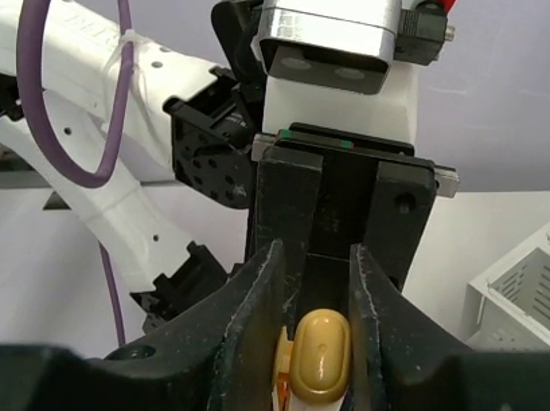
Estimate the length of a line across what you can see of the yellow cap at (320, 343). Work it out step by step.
Physical size ≈ 2.1 cm
Endpoints: (320, 309), (320, 403)
Apparent size = 403 - 309 = 94 px
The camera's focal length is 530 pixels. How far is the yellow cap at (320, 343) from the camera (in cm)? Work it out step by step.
Distance from the camera = focal length · physical size / apparent size = 530 · 2.1 / 94 = 11.8 cm
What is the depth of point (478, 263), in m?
0.680
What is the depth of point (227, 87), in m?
0.332
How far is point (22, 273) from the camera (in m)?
0.719
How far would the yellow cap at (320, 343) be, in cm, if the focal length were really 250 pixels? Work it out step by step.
Distance from the camera = focal length · physical size / apparent size = 250 · 2.1 / 94 = 5.6 cm
